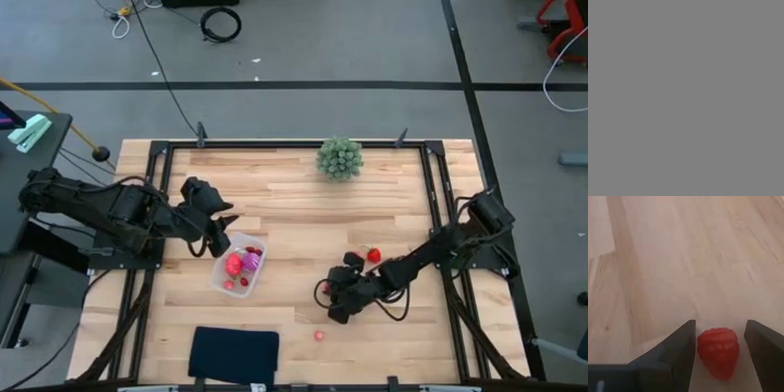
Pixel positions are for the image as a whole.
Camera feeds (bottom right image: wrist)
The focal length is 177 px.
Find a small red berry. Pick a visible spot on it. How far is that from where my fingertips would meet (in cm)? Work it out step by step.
Where the fingertips would meet: pixel (724, 325), depth ~ 10.9 cm
Small red berry: pixel (719, 351), depth ~ 9.2 cm
Forward = object depth - fingertip depth = 9.2 - 10.9 = -1.7 cm
Right of the fingertips ~ -0.4 cm
Down from the fingertips ~ 1.1 cm
Distance = sqrt(forward**2 + right**2 + down**2) = sqrt((-1.7)**2 + (-0.4)**2 + 1.1**2) = 2.1 cm
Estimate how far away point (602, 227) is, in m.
0.144
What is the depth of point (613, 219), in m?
0.146
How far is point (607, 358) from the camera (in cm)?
10.7
